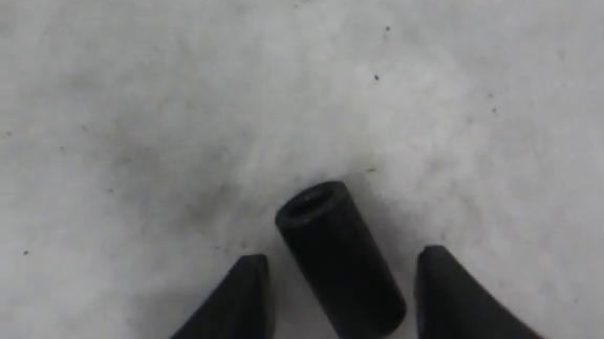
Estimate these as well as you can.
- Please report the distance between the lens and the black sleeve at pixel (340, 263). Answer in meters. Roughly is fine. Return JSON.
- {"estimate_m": 0.11}
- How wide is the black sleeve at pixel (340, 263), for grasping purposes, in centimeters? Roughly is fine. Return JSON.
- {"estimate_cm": 2}
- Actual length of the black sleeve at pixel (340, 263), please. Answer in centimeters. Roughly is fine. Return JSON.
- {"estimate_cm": 4}
